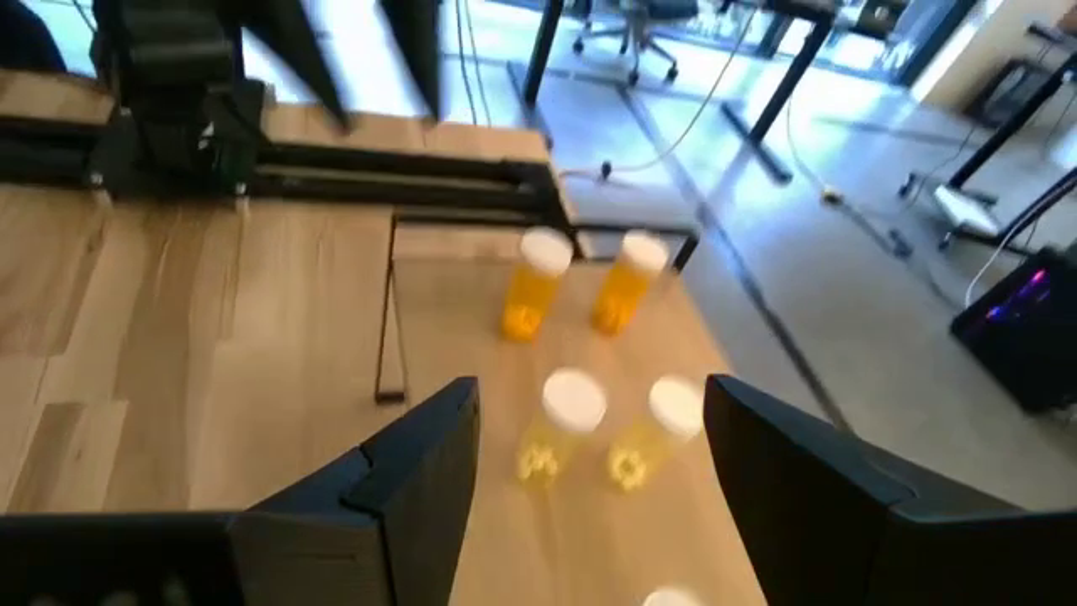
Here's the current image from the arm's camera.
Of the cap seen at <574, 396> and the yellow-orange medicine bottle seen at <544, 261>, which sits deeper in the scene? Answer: the yellow-orange medicine bottle
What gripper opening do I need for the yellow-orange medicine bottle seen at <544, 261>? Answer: around 2.2 centimetres
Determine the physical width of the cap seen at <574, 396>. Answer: around 2.5 centimetres
